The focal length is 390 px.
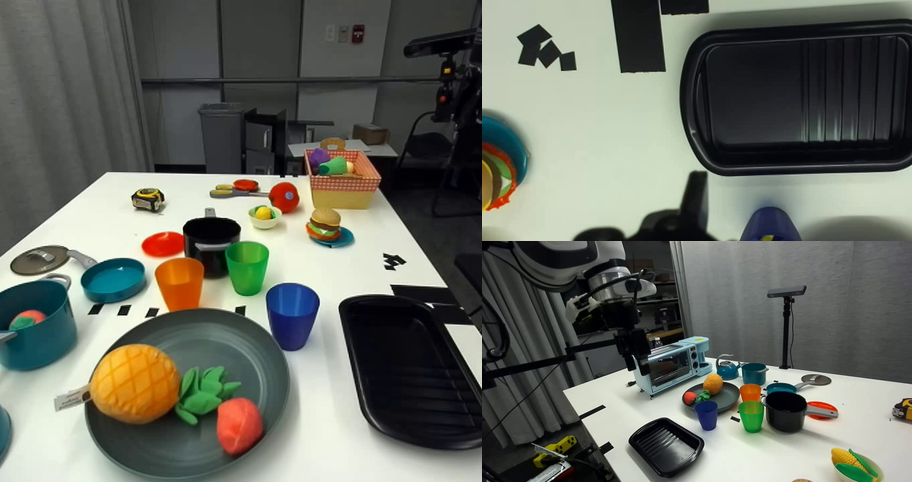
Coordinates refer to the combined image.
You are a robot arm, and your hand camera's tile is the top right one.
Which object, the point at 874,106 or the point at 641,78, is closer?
the point at 874,106

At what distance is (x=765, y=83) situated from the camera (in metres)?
0.413

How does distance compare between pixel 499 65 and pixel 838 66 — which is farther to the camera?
pixel 499 65

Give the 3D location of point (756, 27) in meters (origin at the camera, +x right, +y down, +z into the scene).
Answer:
(0.062, -0.096, 0.403)

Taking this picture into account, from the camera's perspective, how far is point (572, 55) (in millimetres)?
447

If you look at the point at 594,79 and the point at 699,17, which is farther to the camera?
the point at 594,79

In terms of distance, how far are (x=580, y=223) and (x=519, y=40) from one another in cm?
22.6

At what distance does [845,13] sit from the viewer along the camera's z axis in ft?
1.259

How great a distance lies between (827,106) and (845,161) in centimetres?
6.1

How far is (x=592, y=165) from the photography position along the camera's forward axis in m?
0.481

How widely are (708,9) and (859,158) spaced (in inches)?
8.67

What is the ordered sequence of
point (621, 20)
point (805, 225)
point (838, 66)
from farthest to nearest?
1. point (805, 225)
2. point (621, 20)
3. point (838, 66)

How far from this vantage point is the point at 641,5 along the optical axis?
0.419 meters

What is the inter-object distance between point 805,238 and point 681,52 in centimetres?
26.2

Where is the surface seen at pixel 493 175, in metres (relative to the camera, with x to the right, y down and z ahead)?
(-0.220, 0.061, 0.453)

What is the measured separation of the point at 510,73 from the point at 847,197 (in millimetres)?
405

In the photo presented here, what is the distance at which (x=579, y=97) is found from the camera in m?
0.459

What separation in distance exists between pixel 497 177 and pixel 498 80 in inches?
4.27

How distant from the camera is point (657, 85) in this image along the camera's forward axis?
43.9cm

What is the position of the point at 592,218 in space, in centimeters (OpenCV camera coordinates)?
(-12.8, 12.3, 50.1)

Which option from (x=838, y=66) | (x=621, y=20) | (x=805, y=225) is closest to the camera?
(x=838, y=66)

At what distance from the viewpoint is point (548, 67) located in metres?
0.456

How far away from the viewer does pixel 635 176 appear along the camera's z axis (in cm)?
47.4
